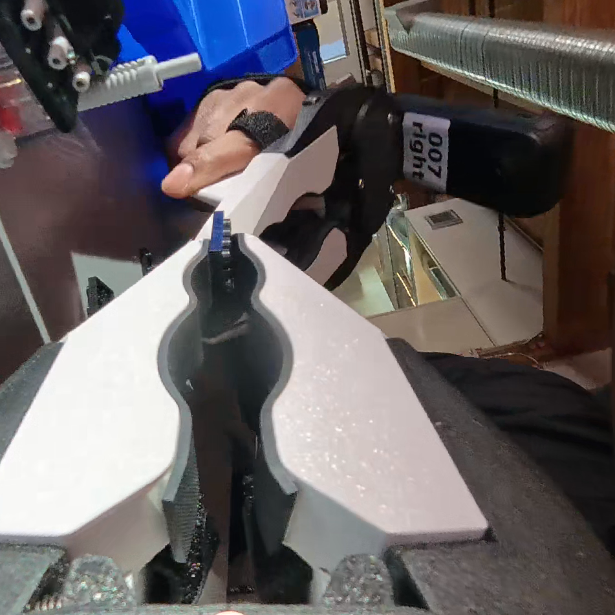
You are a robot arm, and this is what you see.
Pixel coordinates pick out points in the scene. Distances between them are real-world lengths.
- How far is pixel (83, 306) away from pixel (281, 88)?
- about 0.164 m
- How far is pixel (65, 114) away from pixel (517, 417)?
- about 0.387 m
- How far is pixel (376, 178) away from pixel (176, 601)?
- about 0.219 m
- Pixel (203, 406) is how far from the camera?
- about 0.324 m
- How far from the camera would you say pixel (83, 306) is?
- about 0.182 m
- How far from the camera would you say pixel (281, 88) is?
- about 0.276 m
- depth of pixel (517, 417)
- about 0.408 m
